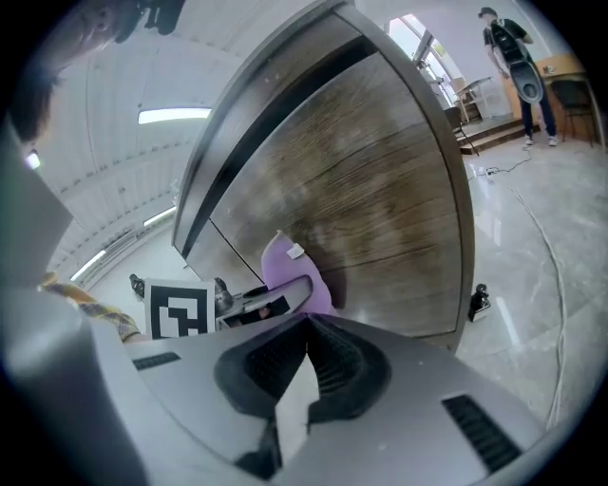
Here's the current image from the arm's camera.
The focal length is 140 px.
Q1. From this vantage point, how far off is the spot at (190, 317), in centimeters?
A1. 9.6

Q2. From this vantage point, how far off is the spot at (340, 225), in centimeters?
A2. 17.9

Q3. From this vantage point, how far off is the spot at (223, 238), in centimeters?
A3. 29.7

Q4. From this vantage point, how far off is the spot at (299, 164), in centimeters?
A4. 15.4

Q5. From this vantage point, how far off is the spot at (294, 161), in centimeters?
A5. 15.4

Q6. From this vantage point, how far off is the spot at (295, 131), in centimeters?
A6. 13.3

